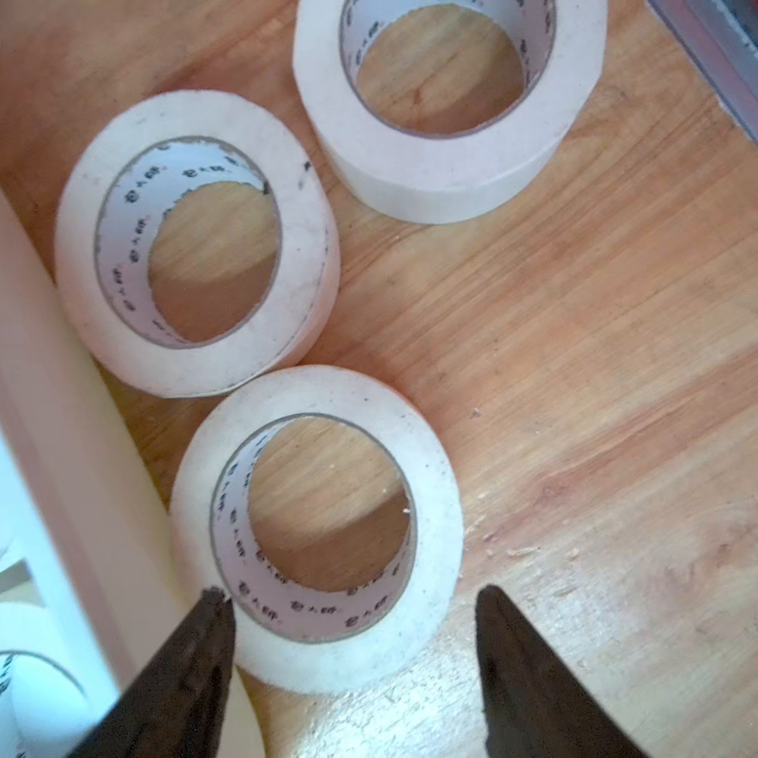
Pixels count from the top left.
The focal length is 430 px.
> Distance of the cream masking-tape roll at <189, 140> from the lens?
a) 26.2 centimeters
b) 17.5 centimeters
b
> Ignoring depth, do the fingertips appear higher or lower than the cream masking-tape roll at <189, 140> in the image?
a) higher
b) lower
b
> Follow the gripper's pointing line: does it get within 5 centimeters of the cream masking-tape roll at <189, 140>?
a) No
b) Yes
a
